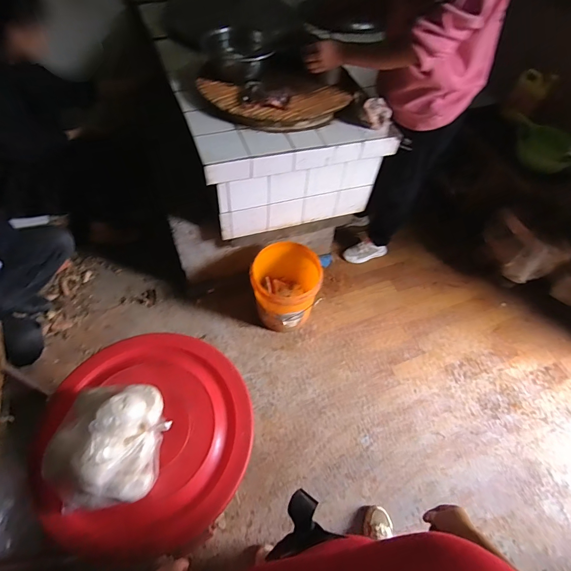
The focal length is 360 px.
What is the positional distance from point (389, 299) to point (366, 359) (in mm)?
386

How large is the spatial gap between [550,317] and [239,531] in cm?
176.9

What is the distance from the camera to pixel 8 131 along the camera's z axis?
139.5 centimetres

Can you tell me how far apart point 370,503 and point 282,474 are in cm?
33.7

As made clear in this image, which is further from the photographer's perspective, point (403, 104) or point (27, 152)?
point (27, 152)

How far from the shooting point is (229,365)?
3.293 ft

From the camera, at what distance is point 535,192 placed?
63.18 inches

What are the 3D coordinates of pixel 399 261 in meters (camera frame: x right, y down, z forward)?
(0.625, -0.130, 1.963)

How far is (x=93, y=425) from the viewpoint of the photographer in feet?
2.382

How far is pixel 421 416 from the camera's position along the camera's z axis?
4.883 feet

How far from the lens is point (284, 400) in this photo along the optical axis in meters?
1.498

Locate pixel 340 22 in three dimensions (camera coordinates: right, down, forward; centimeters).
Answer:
(30.4, -146.7, 199.3)

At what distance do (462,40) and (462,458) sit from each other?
144.6 centimetres

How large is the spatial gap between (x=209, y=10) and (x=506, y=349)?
6.780 feet

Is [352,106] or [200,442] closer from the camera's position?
[200,442]

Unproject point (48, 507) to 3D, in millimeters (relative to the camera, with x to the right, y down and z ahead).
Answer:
(-503, 471, 758)

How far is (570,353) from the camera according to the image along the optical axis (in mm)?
1675

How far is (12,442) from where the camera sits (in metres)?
0.879

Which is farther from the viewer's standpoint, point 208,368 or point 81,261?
point 81,261

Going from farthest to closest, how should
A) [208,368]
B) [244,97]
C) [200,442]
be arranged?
[244,97]
[208,368]
[200,442]

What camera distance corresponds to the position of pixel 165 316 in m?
1.675

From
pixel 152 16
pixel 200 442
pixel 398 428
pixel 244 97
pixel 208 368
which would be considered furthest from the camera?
pixel 152 16

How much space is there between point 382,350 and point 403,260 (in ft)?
1.884
